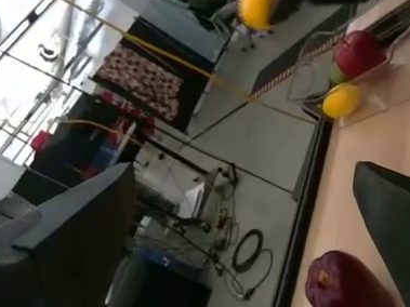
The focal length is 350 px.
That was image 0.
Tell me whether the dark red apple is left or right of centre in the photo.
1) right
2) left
1) right
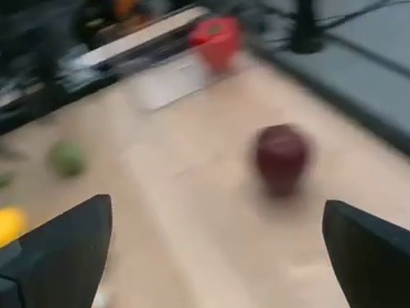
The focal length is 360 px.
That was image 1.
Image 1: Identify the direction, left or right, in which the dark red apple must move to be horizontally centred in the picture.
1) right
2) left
2) left
